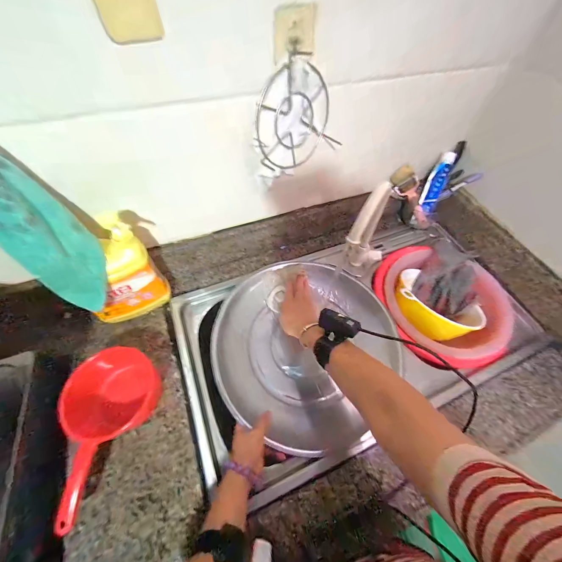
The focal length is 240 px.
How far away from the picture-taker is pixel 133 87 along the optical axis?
0.38 meters

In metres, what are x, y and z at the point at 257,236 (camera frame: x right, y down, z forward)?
(-0.059, -0.111, 0.604)

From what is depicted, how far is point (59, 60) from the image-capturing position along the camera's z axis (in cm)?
32.2

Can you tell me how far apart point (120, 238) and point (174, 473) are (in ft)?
1.34

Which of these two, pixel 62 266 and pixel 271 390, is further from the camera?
pixel 271 390

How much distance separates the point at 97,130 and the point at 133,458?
0.54 metres

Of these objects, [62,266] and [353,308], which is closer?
[62,266]

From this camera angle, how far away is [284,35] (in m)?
0.33

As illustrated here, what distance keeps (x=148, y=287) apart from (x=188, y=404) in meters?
0.24

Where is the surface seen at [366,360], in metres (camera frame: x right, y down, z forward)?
(0.130, 0.121, 0.368)

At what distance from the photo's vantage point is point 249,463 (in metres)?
0.40

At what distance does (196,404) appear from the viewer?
46.1 centimetres

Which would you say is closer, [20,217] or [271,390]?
[20,217]

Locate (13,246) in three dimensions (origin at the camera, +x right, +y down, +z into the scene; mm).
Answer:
(-359, -46, 325)

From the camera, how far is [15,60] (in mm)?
296

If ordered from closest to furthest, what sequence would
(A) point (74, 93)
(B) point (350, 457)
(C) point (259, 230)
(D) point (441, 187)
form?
(A) point (74, 93)
(B) point (350, 457)
(C) point (259, 230)
(D) point (441, 187)

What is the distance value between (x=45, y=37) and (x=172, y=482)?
65.9cm

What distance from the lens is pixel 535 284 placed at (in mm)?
561

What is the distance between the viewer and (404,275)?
2.217 ft

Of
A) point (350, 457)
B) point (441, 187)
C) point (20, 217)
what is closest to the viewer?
point (20, 217)

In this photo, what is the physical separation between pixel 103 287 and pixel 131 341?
0.16 metres

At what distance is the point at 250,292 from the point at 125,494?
1.342 feet

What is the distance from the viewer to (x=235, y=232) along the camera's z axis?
0.57 meters
